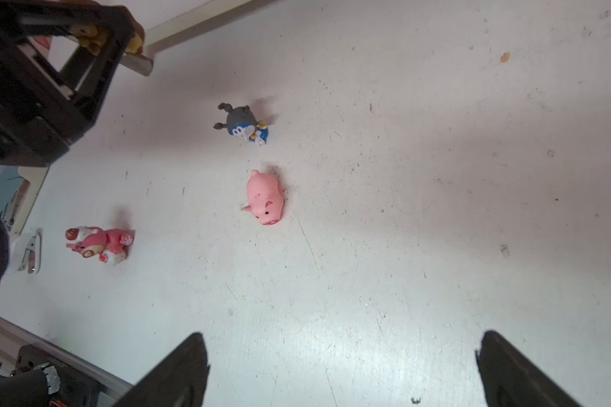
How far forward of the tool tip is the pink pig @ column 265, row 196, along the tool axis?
18 cm

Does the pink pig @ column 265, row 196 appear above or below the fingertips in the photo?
above

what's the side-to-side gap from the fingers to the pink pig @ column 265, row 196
7 cm left

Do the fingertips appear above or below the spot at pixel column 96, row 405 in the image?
above

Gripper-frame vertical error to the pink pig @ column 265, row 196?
4 cm down

